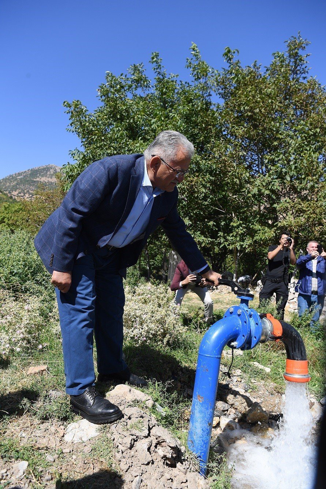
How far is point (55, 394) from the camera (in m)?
2.287
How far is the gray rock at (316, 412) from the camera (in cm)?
311.7
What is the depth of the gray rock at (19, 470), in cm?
164.0
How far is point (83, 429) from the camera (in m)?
1.976
